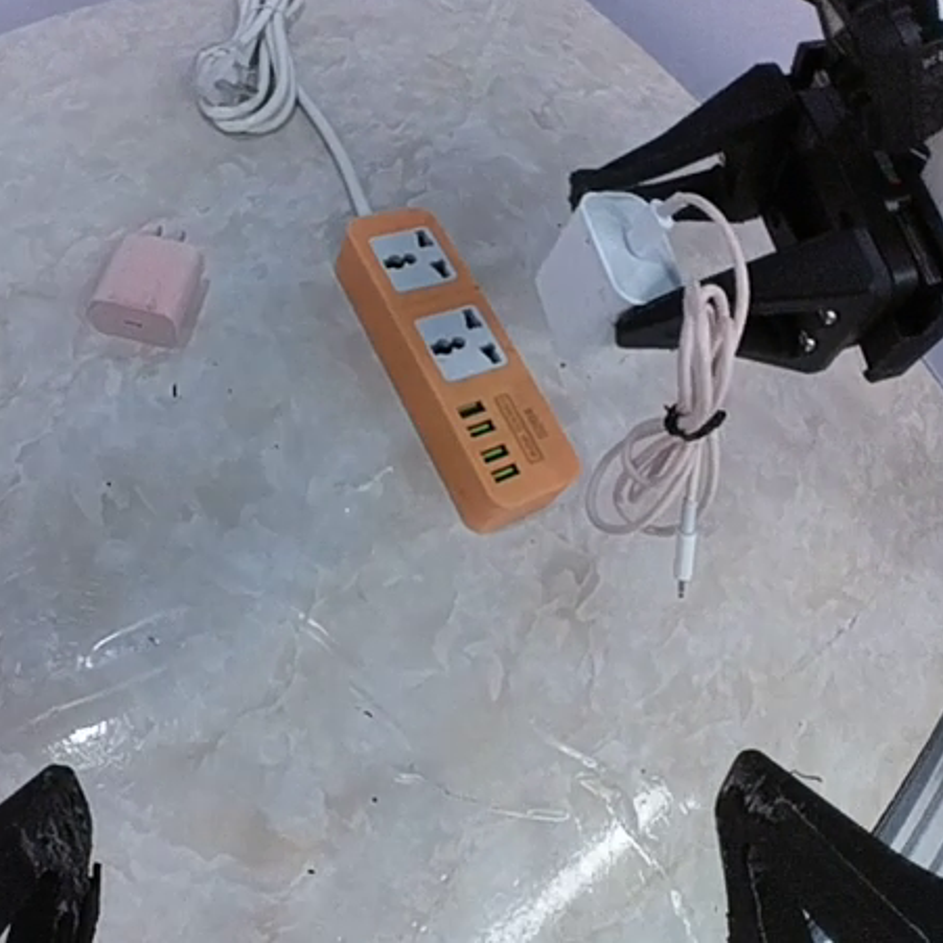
If a scanner read this picture from top to bottom, which of the pink charger or the orange power strip would get scanned last? Format: JSON
Answer: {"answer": "the orange power strip"}
If a person has spotted the orange power strip, is looking leftward in the picture the right advice for finding the pink charger? Format: JSON
Answer: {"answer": "yes"}
Is it wrong to say that the orange power strip sits right of the pink charger from the camera's point of view? Format: JSON
Answer: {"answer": "no"}
